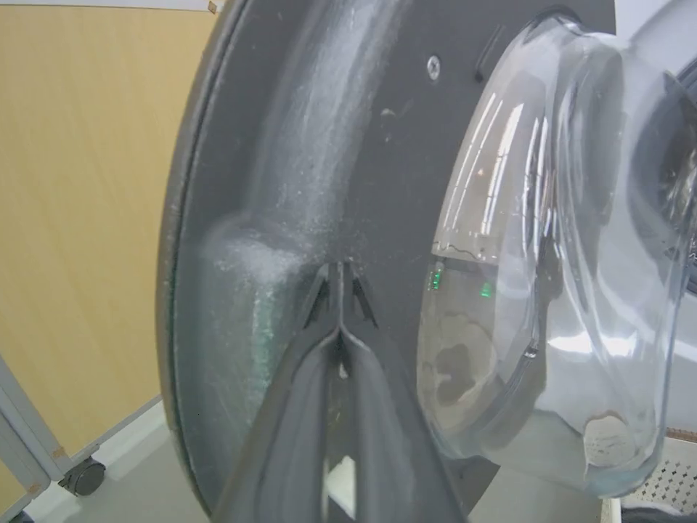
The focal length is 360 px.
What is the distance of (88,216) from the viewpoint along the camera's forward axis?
481mm

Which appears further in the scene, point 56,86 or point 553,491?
point 553,491

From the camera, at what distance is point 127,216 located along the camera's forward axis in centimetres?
52.6

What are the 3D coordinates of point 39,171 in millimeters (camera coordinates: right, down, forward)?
(-382, -112, 421)

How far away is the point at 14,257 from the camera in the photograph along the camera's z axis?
41.7 centimetres

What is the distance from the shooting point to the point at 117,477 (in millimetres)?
592

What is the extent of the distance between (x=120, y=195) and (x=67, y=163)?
0.258 ft

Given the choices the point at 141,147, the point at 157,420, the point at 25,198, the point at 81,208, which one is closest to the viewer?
the point at 25,198

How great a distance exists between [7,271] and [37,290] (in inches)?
1.64

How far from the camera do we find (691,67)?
337 millimetres

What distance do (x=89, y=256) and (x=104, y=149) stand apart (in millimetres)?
150

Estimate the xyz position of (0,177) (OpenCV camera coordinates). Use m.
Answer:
(-0.402, -0.097, 0.388)

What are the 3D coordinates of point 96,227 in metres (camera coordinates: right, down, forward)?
(-0.358, -0.048, 0.493)

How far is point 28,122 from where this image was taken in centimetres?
40.0

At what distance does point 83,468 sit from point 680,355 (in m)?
0.888

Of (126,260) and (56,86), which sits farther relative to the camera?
(126,260)

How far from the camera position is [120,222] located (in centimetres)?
51.9

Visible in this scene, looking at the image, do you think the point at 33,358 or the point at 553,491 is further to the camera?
the point at 553,491

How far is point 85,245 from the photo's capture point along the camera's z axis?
0.485m

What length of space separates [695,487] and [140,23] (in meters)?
1.010

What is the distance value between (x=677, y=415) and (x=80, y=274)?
0.864 meters

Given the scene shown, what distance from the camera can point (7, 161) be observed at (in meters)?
0.391

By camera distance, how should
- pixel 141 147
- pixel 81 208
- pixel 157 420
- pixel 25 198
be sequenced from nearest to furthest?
1. pixel 25 198
2. pixel 81 208
3. pixel 141 147
4. pixel 157 420
